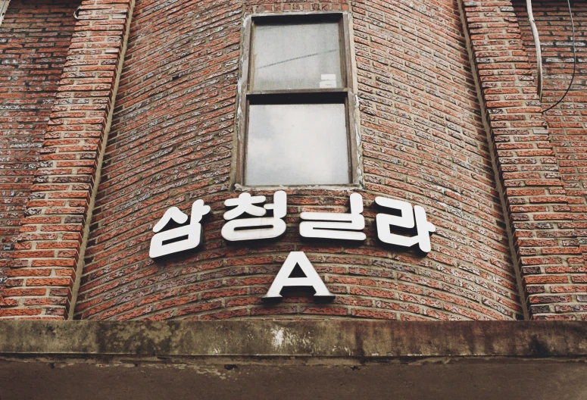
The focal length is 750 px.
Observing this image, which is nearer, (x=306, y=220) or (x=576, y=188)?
(x=306, y=220)

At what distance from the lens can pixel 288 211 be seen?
19.1ft

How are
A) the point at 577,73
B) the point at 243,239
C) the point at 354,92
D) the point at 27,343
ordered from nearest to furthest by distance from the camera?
the point at 27,343 → the point at 243,239 → the point at 354,92 → the point at 577,73

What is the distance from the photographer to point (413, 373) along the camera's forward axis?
4676 mm

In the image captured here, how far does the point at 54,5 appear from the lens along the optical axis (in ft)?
29.8

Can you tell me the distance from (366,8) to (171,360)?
4359 millimetres

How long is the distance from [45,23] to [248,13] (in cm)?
292

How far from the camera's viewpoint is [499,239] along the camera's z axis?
6246 millimetres

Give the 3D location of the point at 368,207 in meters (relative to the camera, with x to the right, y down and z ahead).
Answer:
(0.59, 0.06, 5.89)

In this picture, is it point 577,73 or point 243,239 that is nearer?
point 243,239

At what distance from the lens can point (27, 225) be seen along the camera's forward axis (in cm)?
620

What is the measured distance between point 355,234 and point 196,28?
120 inches

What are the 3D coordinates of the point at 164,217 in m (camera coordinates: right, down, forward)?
(-1.02, 0.14, 5.97)

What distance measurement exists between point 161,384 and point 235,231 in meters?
1.35

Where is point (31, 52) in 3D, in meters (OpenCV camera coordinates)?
(-2.99, -1.68, 8.58)

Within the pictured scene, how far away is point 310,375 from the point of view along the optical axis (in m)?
4.67

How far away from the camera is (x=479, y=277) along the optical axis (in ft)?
19.3

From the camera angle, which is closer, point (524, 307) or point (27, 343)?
point (27, 343)

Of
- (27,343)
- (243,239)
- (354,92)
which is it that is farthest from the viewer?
(354,92)

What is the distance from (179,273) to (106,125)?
204 centimetres

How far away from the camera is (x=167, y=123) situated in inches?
266

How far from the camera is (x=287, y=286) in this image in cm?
539

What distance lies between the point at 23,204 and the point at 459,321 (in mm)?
4540
